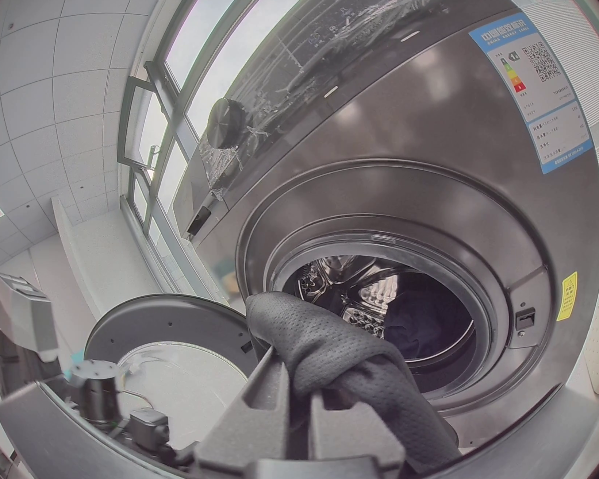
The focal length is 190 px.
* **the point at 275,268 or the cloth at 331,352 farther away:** the point at 275,268
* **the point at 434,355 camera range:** 25.9cm
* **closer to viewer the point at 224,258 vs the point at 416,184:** the point at 416,184
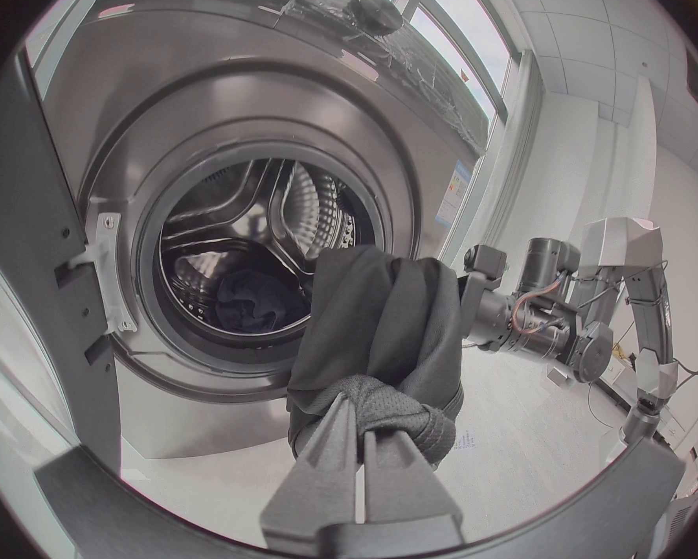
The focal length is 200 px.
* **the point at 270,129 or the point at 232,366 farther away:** the point at 232,366
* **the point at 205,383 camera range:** 24.6cm
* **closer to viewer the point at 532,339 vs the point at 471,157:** the point at 532,339
